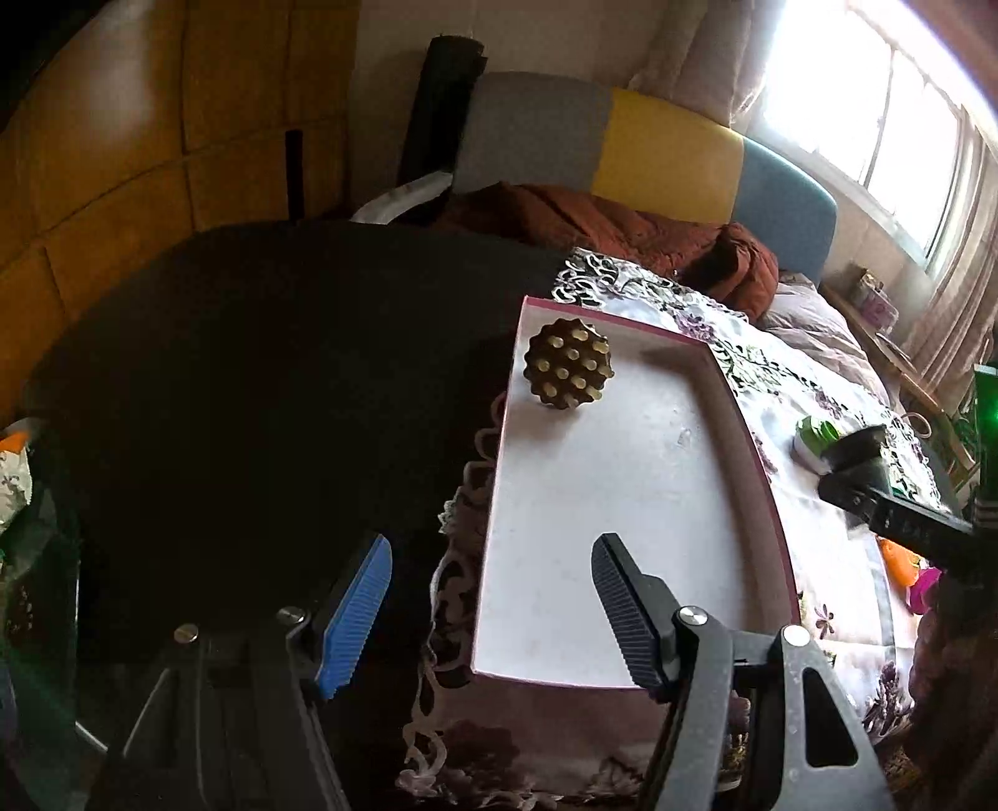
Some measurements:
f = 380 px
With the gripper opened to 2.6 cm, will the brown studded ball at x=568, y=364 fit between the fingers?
nope
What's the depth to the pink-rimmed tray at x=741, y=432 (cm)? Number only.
25.8
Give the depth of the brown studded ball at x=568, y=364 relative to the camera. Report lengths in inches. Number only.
9.8
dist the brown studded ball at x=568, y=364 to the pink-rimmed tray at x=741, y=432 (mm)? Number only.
153
